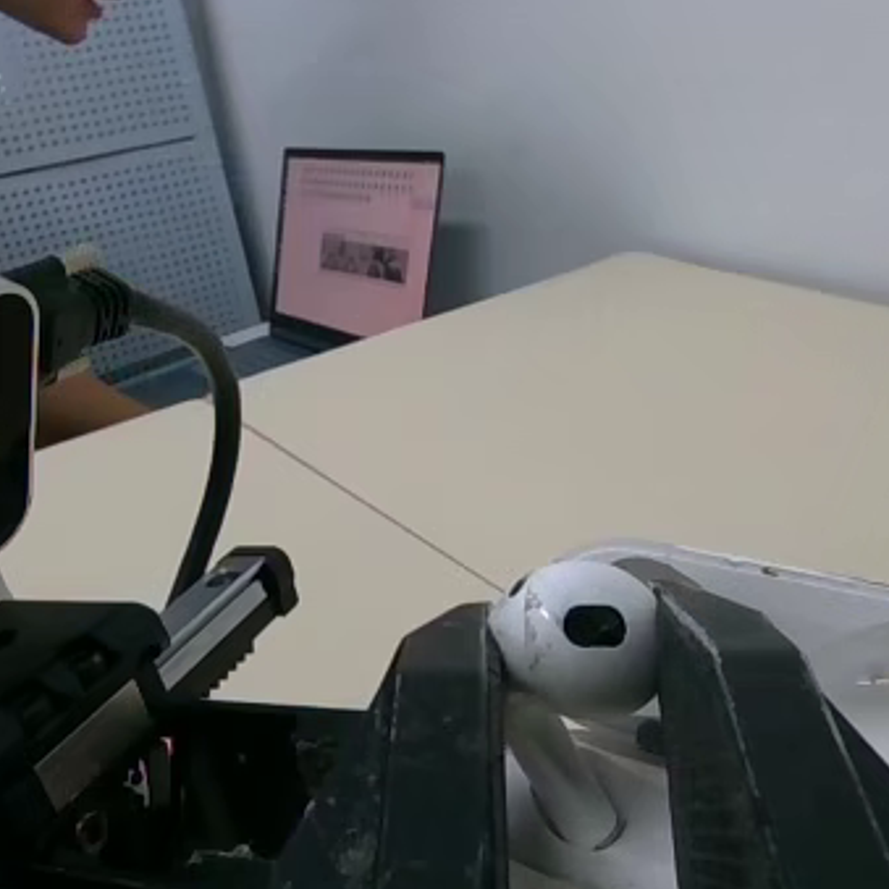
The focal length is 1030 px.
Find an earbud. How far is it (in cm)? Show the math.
Location: (575, 628)
Edge pixels: (572, 562), (572, 714)
Size in pixels = 714 - 562 = 152 px
True size ≈ 1.4 cm
Distance from the camera = focal length * true size / size in pixels = 1030 * 1.4 / 152 = 9.5 cm
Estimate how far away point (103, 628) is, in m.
0.137
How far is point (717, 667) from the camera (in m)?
0.078
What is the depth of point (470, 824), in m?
0.065
